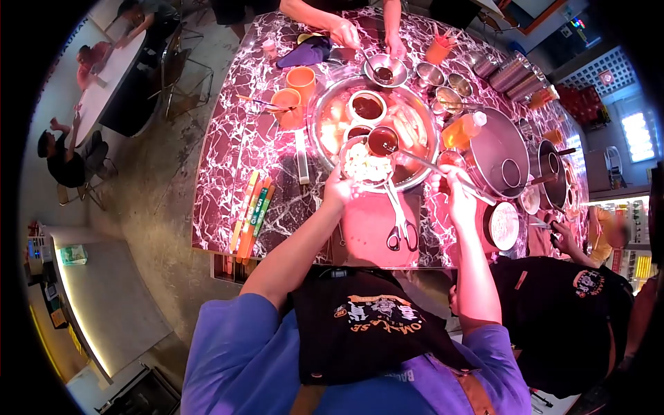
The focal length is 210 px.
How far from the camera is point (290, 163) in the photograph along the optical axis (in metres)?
0.626

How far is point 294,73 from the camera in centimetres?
51.4

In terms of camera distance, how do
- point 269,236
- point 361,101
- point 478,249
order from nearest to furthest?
point 478,249, point 269,236, point 361,101

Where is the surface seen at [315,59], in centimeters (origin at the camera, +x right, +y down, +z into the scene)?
(-10.0, -57.6, 63.3)

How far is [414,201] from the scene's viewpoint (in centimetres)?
64.3

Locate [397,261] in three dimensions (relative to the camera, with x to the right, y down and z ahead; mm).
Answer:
(174, 145, 634)

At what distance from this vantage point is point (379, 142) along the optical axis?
1.690 ft

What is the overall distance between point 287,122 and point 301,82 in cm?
12.8

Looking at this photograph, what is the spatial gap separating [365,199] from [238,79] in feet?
2.160

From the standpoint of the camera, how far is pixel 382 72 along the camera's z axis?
557mm

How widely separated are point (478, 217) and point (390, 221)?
1.205ft

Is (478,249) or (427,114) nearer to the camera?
(478,249)

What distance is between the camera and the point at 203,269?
1.349m

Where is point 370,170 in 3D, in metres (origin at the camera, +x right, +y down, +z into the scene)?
(0.077, -0.119, 0.558)

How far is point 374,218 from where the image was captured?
63.3 cm

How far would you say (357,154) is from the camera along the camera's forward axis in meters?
0.567

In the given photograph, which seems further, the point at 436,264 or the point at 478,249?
the point at 436,264

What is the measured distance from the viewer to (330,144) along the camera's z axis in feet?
2.196

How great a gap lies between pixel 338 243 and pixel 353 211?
0.338 ft

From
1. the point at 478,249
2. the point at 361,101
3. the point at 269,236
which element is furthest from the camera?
the point at 361,101

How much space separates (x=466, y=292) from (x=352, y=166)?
420mm

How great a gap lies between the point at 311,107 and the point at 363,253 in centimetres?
49.0
